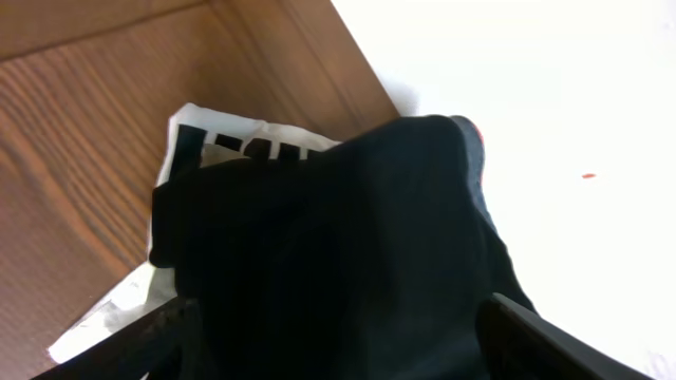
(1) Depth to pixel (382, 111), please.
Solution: 0.433 m
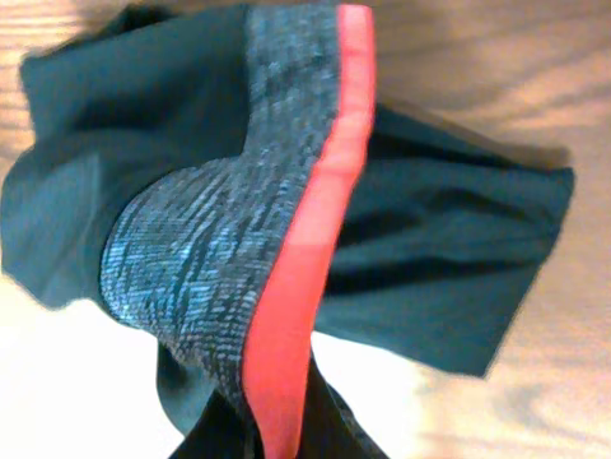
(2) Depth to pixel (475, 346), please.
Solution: 0.296 m
